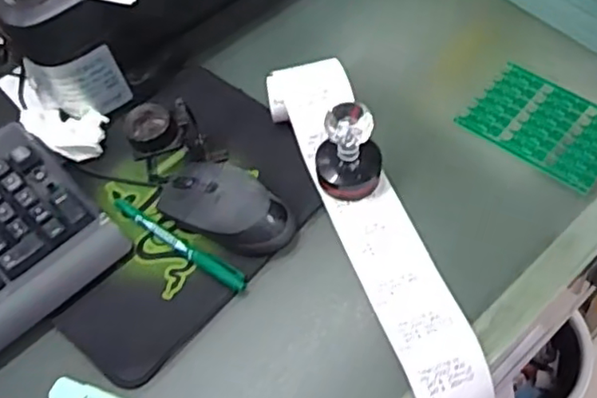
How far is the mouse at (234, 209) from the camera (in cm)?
47.8
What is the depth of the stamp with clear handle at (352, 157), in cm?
47.3
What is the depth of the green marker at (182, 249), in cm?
48.4
